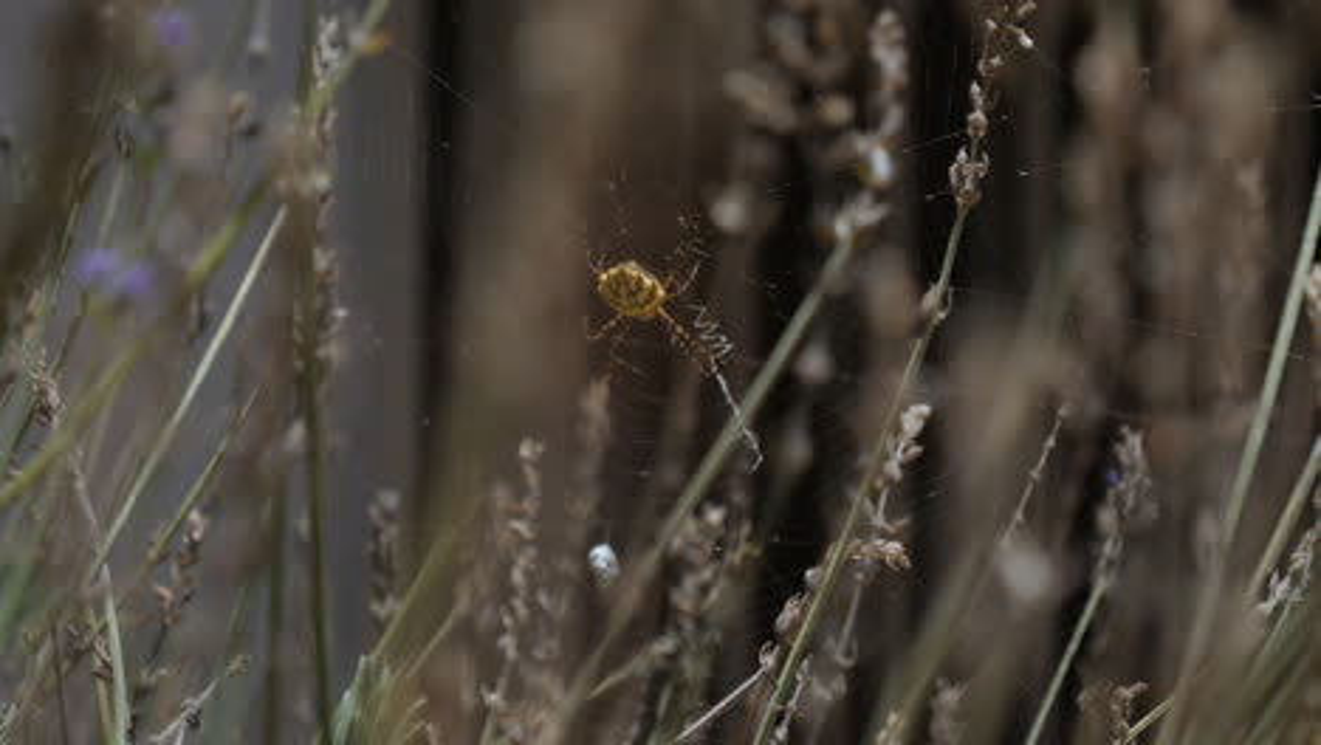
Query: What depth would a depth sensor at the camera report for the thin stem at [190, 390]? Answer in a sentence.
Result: Its depth is about 567 mm.
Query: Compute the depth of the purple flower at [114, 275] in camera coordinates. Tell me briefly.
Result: Roughly 459 mm from the viewpoint.
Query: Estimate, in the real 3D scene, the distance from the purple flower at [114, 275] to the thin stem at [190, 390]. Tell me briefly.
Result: Close to 111 mm.
